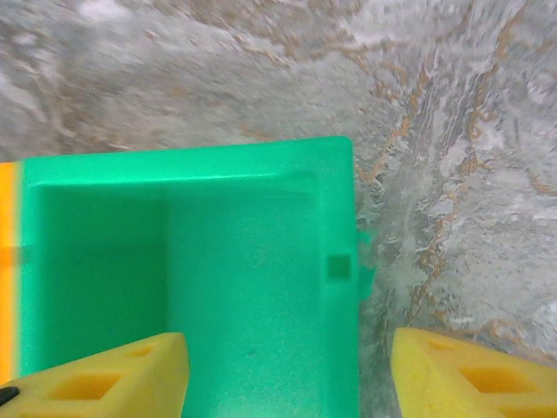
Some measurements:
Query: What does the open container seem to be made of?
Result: Smooth plastic
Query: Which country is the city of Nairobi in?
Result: Nairobi is in Kenya.
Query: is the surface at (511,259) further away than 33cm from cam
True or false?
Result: False
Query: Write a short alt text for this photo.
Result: An empty green bin on a mottled grey surface, with yellow gripper fingers at the bottom of the view.
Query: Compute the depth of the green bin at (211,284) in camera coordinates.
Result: 19.0cm
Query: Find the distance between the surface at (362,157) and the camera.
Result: 17.1cm
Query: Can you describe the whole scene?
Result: A green bin sits on a grey, marbled surface with brownish streaks, and the part of its inside that can be seen looks empty. Something orange runs along the left edge of the photo, next to the bin. Two yellow gripper fingers reach in from the bottom corners.
